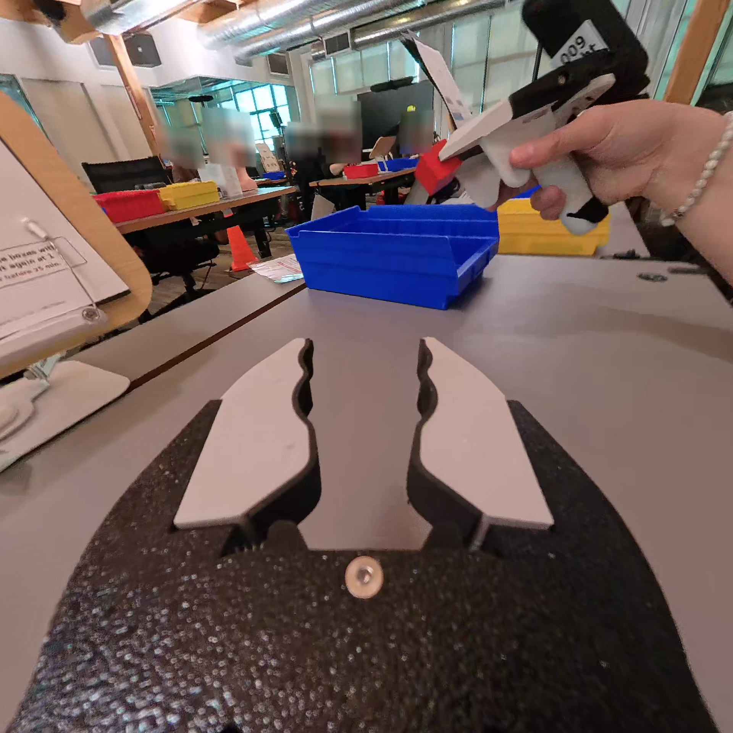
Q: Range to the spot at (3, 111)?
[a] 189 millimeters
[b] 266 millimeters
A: [b] 266 millimeters
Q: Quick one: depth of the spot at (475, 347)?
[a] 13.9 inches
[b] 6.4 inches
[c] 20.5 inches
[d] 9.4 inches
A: [a] 13.9 inches
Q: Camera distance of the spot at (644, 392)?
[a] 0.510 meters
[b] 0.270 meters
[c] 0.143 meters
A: [b] 0.270 meters
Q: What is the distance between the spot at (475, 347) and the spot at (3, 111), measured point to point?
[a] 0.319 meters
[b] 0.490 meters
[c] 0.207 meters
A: [b] 0.490 meters
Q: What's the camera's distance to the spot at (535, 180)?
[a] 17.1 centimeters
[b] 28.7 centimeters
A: [b] 28.7 centimeters
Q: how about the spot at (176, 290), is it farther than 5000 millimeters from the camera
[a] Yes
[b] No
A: [b] No
